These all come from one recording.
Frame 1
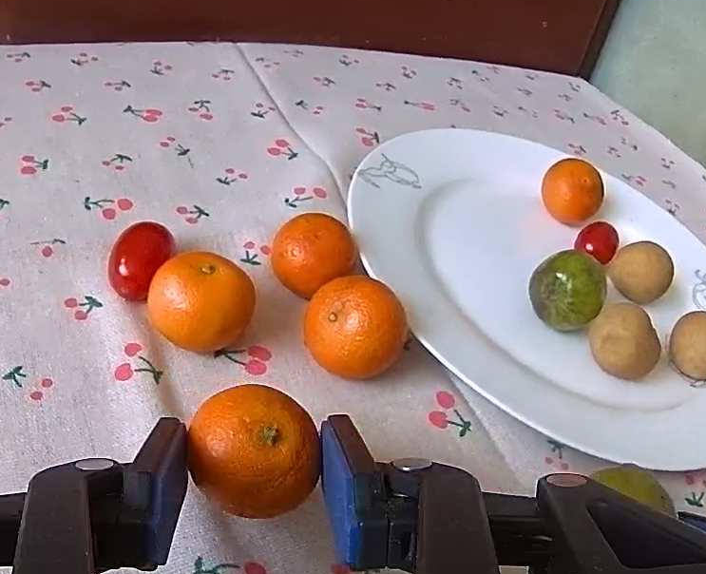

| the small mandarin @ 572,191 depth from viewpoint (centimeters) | 32 |
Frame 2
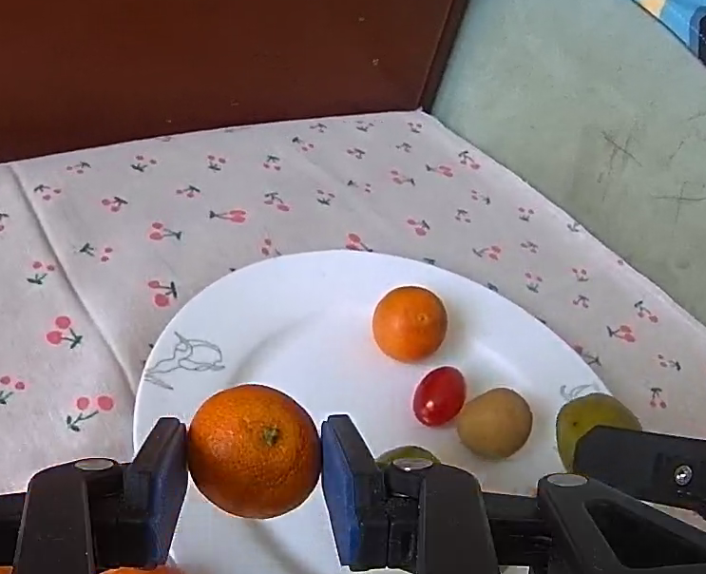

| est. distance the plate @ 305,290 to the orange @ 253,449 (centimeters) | 17 |
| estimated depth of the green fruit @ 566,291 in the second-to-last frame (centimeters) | 25 |
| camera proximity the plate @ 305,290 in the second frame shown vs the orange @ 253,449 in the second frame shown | orange |
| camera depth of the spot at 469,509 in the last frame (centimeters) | 9 |
